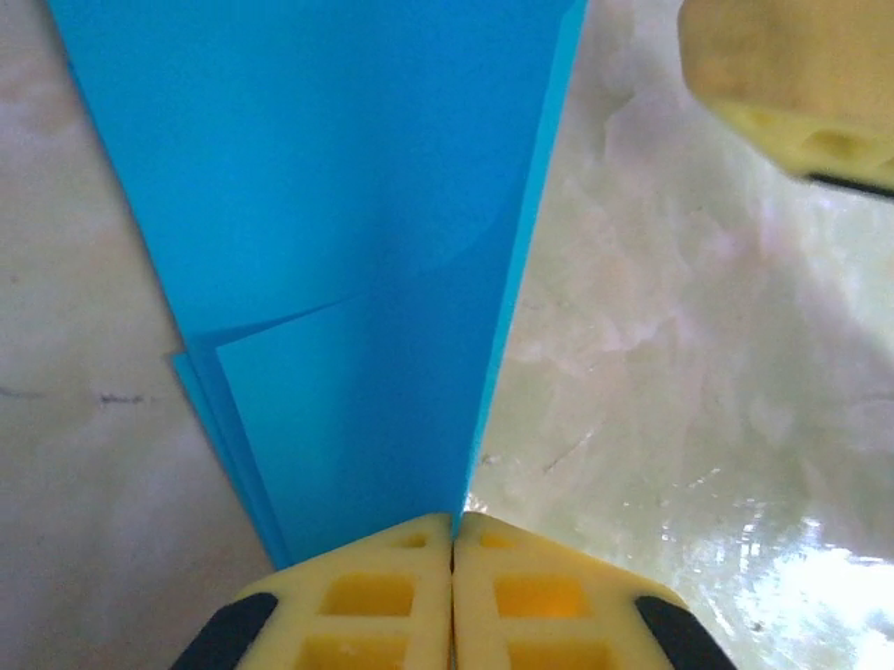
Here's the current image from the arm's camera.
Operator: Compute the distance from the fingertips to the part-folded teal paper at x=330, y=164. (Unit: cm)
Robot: 6
